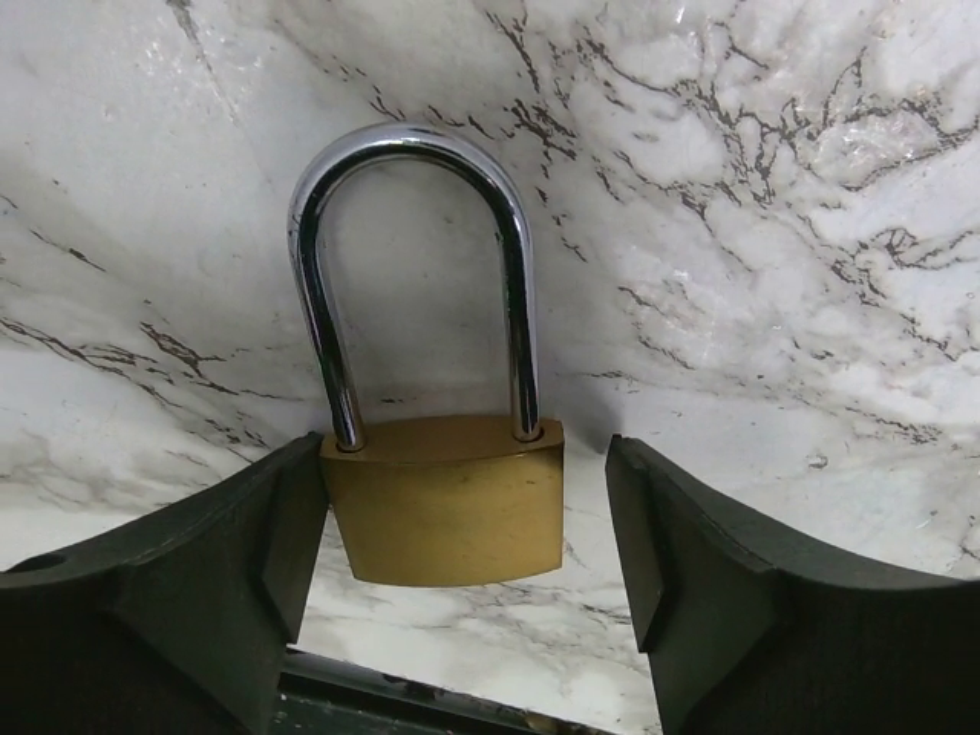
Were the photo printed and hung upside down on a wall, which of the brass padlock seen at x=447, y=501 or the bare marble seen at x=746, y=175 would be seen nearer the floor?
the bare marble
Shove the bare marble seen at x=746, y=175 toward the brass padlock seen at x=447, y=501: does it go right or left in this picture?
left
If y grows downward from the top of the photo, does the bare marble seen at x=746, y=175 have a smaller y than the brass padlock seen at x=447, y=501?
yes
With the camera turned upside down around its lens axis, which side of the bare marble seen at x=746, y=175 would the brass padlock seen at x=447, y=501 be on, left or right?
right
